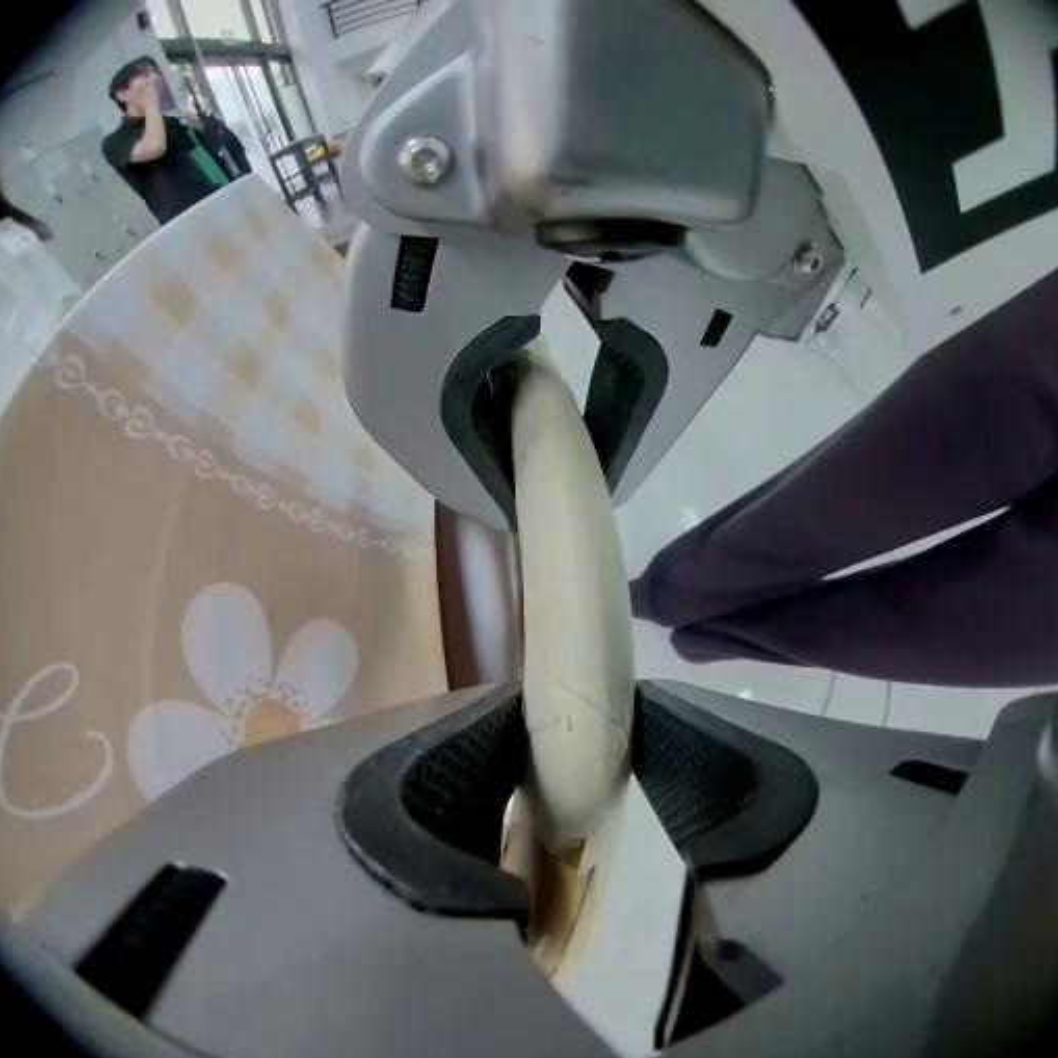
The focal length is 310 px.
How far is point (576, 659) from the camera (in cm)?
7.5
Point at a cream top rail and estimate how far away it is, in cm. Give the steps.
Location: (572, 605)
Edge pixels: (525, 600), (628, 596)
Apparent size = √((628 − 525)² + (600 − 596)²) = 103 px
Real size ≈ 2.9 cm
Depth = focal length × real size ÷ apparent size = 310 × 2.9 ÷ 103 = 8.7 cm
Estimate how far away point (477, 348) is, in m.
0.062
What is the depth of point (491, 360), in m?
0.068
